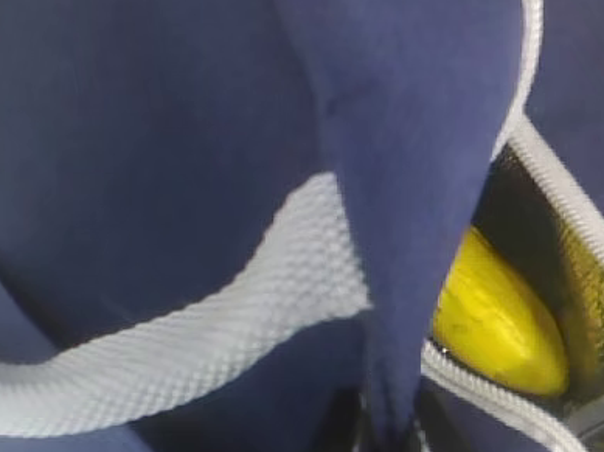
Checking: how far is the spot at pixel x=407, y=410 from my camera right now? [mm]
About 103 millimetres
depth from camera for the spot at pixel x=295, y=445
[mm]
About 118 millimetres
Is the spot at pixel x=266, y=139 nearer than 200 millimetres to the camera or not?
Yes
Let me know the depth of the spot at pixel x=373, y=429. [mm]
About 101 millimetres
